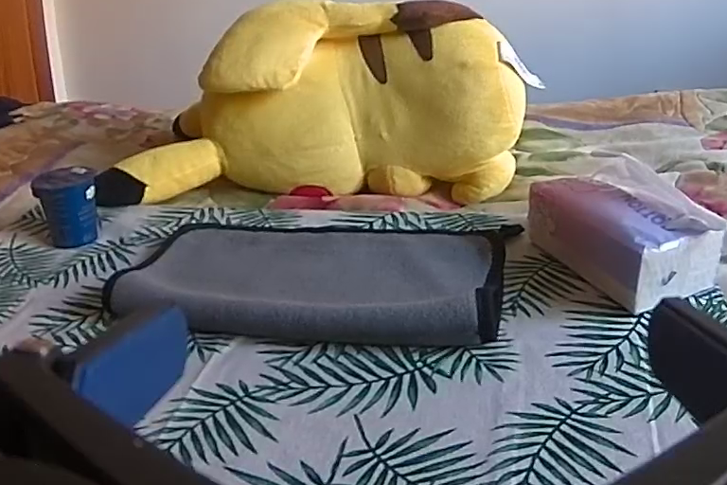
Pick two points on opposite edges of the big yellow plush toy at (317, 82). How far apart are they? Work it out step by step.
Physical span ≈ 20.8 cm
Edges: (317, 0), (318, 185)
Span in pixels = √((318 − 317)² + (185 − 0)²) = 185 px
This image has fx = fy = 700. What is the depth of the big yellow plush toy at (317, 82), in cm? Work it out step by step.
Depth = focal length × physical span / span in pixels = 700 × 20.8 / 185 = 78.7 cm
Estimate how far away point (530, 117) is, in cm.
97.5
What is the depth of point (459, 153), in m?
0.75
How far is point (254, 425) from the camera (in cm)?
36.7
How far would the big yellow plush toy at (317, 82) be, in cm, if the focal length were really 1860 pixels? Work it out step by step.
Depth = focal length × physical span / span in pixels = 1860 × 20.8 / 185 = 209.1 cm
